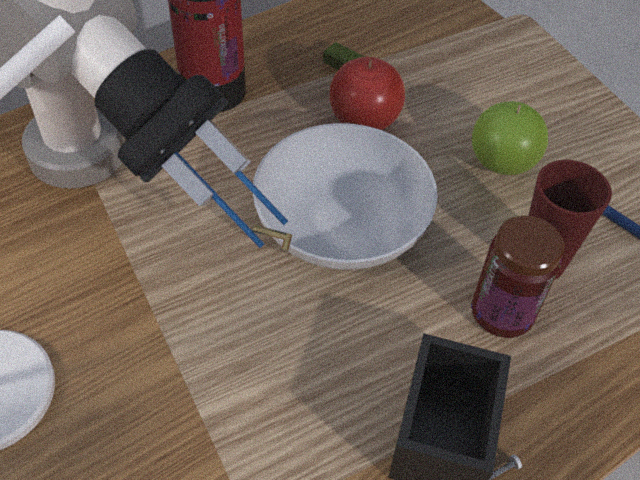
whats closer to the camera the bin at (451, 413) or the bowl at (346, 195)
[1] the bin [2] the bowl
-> [1] the bin
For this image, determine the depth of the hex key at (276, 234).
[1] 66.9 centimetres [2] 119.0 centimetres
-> [1] 66.9 centimetres
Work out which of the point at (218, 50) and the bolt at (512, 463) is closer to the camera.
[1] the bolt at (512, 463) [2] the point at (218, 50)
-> [1] the bolt at (512, 463)
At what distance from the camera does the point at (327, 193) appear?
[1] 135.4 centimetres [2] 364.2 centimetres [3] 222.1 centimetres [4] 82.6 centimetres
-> [4] 82.6 centimetres
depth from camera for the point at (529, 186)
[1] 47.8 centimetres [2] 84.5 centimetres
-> [2] 84.5 centimetres
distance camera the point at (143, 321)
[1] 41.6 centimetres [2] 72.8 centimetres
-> [2] 72.8 centimetres
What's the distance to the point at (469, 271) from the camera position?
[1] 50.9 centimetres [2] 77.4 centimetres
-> [2] 77.4 centimetres
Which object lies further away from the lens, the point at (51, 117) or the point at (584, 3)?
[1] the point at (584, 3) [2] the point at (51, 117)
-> [1] the point at (584, 3)
